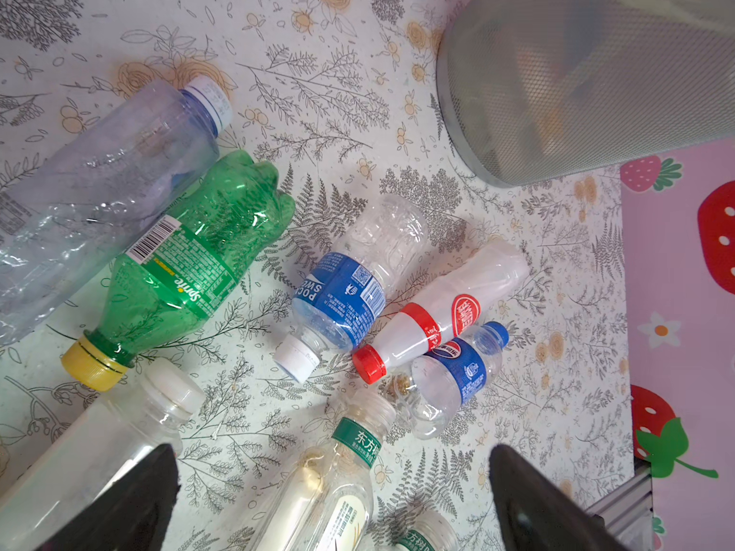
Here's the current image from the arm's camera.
(1) If the image were rotated a full 360 degrees, which side would the yellow cap @ 89,364 be on, left or right?
Solution: left
(2) For a viewer looking at a mirror reflection of this photo, which item sits on the left-hand side, the yellow cap @ 89,364 or the red cap @ 369,364?
Solution: the red cap
(3) If this photo were rotated 90 degrees clockwise, would the green Sprite bottle @ 188,261 be below or above the red cap @ 369,364?
Solution: above
(4) With col = int(2 * x / width), which index would the green Sprite bottle @ 188,261 get, column 0 or column 1?
Solution: column 0
